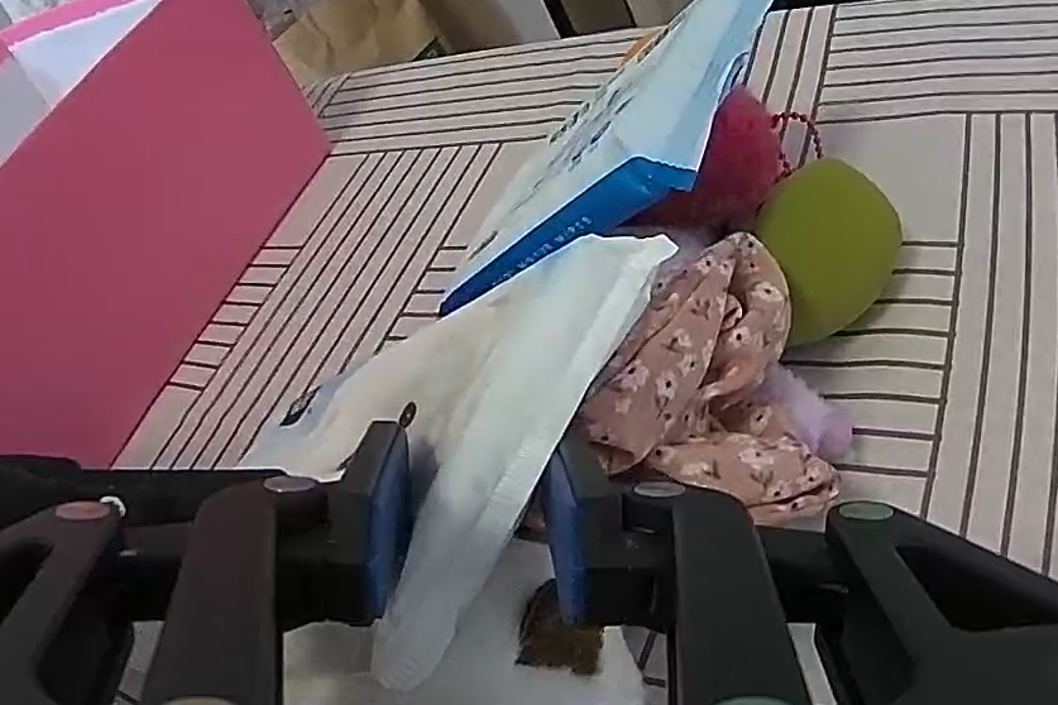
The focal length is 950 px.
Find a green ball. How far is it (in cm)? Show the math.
Location: (832, 233)
Endpoints: (808, 164), (856, 319)
Apparent size = sqrt((856 - 808)^2 + (319 - 164)^2) = 162 px
Physical size ≈ 4.1 cm
Distance = focal length * physical size / apparent size = 950 * 4.1 / 162 = 24.0 cm
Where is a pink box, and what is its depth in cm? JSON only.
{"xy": [24, 260], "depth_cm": 29.8}
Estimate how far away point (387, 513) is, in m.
0.113
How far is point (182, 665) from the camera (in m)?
0.065
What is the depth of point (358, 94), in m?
0.466
